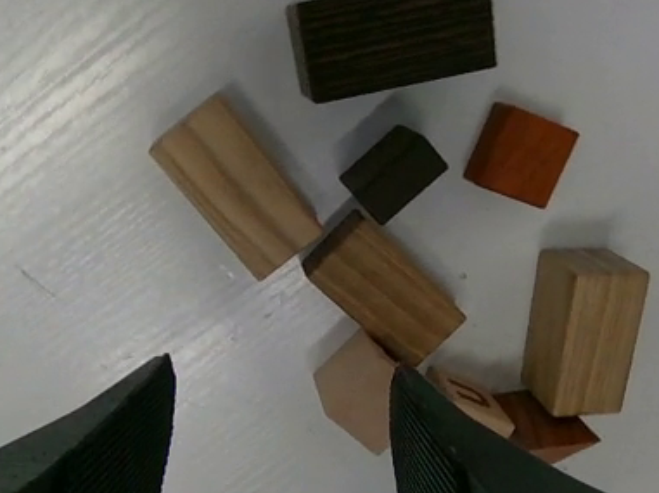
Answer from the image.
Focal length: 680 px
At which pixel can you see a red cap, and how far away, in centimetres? I don't see a red cap.
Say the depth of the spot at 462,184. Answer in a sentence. The camera's distance to the spot at 462,184 comes out to 25.8 cm.
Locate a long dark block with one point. 391,33
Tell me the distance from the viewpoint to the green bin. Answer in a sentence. No green bin in view, so I can't say.
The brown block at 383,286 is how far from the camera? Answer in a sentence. Seen from the camera, the brown block at 383,286 lies at a depth of 24.9 cm.
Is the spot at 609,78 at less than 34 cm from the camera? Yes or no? Yes
